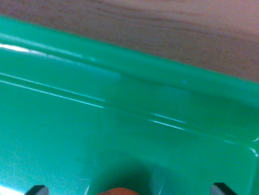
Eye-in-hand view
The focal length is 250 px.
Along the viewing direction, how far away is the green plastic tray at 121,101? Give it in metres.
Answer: 0.239 m.
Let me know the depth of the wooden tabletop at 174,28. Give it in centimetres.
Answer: 24.6 cm.
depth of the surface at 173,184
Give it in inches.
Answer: 9.4 in.
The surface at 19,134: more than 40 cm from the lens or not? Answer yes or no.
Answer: No.
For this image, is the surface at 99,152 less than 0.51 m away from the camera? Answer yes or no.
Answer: Yes.
